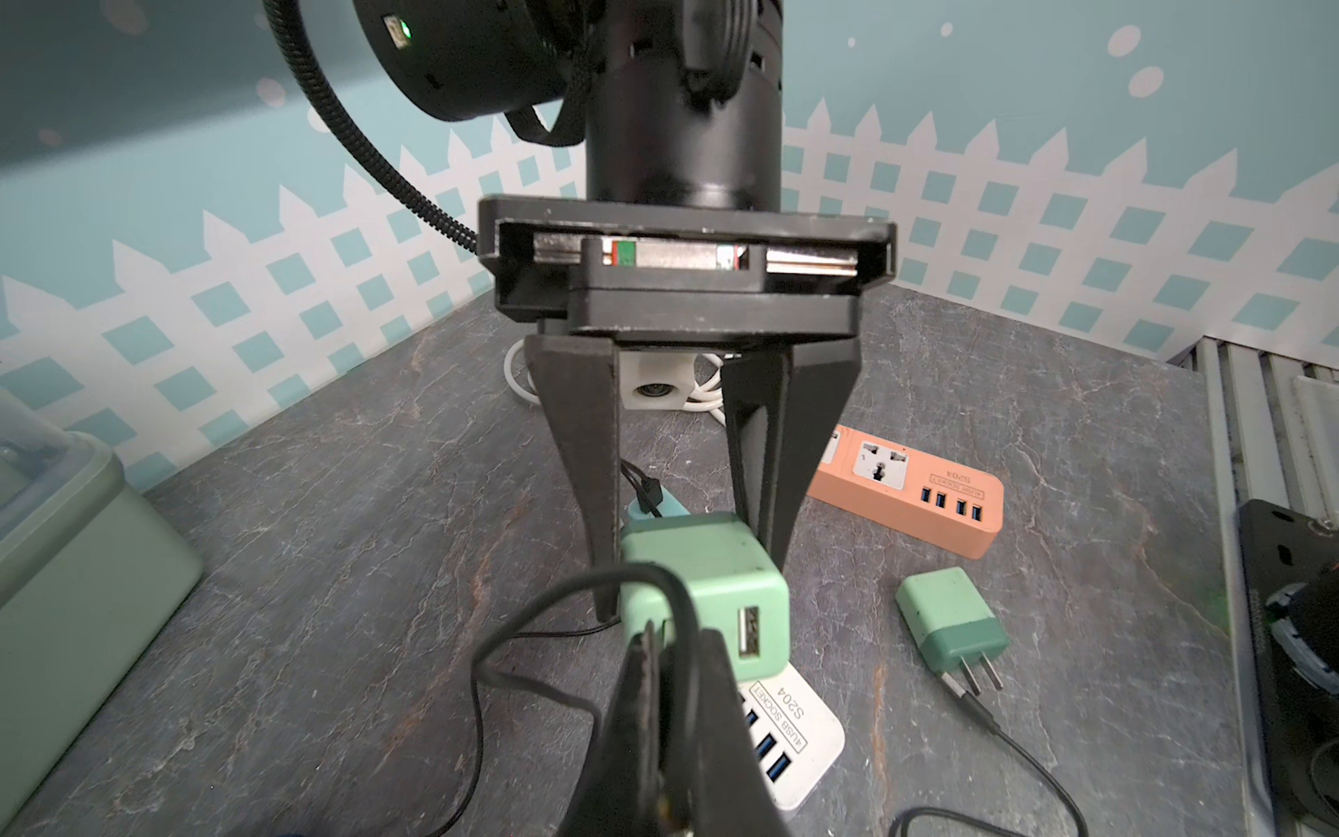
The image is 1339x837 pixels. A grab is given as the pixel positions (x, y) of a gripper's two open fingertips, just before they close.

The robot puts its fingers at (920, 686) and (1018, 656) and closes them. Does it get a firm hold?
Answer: Yes

